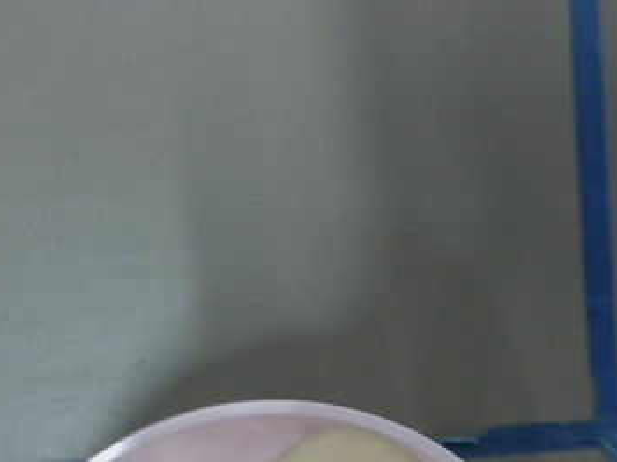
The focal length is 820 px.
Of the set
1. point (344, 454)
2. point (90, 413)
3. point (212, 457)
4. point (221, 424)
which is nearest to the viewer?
point (344, 454)

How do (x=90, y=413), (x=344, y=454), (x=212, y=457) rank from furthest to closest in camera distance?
(x=90, y=413) > (x=212, y=457) > (x=344, y=454)

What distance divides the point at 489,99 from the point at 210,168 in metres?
0.094

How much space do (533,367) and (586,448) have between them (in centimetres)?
3.2

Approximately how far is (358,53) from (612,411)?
0.475 ft

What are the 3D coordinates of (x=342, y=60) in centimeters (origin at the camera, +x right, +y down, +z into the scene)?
(1.1, -5.5, 27.0)

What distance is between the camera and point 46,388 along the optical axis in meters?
0.258

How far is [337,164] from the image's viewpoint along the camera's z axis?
0.268 meters

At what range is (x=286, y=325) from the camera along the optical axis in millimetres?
265

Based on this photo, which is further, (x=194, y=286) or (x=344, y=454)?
(x=194, y=286)

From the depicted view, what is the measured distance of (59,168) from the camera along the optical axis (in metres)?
0.261

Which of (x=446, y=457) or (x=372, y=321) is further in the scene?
(x=372, y=321)

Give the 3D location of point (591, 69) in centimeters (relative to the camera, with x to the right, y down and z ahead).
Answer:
(9.2, -5.2, 27.6)

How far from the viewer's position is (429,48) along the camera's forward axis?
272 millimetres

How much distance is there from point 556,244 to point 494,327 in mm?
34

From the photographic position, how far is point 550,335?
272mm

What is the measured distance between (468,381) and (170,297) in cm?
10.2

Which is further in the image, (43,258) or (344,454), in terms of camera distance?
(43,258)

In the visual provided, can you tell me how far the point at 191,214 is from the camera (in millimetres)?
264

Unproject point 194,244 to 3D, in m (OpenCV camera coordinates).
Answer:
(-0.037, 0.004, 0.264)

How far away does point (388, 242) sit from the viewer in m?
0.269

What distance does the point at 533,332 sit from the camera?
0.891 feet

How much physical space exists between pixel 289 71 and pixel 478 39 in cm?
6.2
